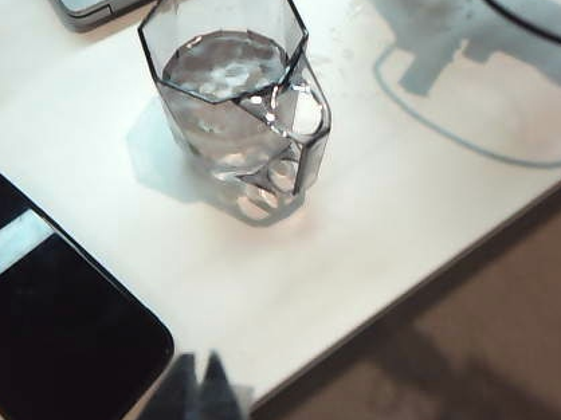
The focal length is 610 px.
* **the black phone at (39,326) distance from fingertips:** 251 mm.
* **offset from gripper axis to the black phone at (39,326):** 105 mm to the left, then 160 mm down.
